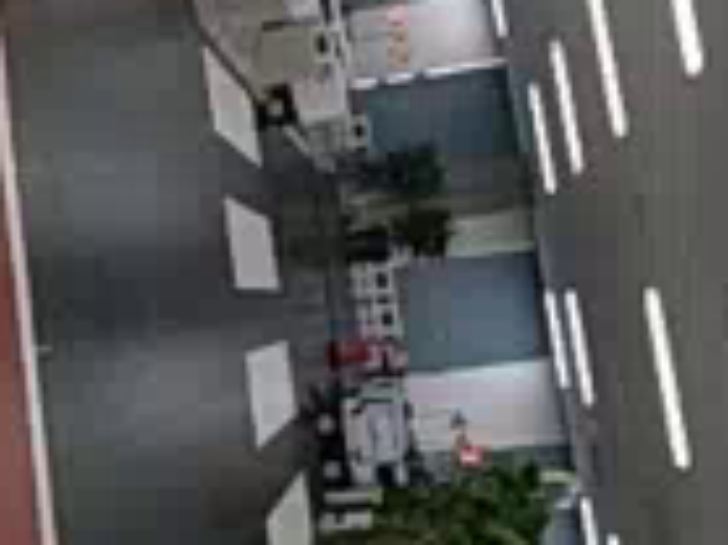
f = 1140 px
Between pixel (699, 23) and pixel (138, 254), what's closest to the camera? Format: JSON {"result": "pixel (138, 254)"}
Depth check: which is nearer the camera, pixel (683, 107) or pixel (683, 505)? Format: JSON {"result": "pixel (683, 107)"}
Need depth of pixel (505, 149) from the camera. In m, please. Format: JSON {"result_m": 11.51}
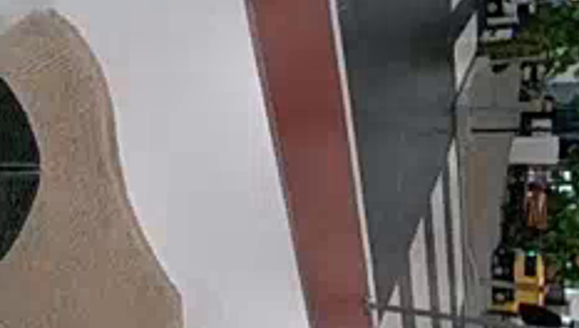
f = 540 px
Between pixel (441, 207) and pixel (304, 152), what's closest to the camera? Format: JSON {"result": "pixel (304, 152)"}
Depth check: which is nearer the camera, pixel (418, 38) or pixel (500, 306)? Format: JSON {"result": "pixel (418, 38)"}
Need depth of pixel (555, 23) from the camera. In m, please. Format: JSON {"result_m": 8.49}
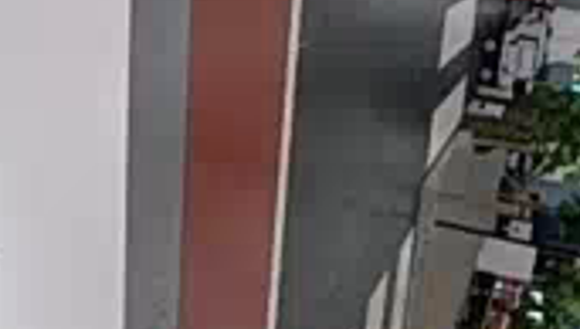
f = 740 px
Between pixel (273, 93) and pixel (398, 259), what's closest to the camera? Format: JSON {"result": "pixel (273, 93)"}
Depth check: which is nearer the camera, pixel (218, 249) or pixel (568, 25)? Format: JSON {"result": "pixel (218, 249)"}
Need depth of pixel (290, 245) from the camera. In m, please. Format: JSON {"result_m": 3.57}
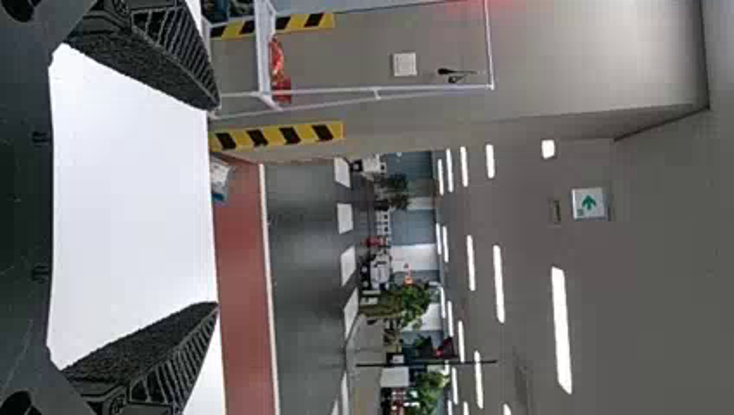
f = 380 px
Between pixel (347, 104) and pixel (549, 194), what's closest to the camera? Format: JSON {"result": "pixel (347, 104)"}
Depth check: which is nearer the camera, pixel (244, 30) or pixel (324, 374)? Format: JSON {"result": "pixel (244, 30)"}
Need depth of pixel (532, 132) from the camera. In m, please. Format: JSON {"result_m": 2.34}
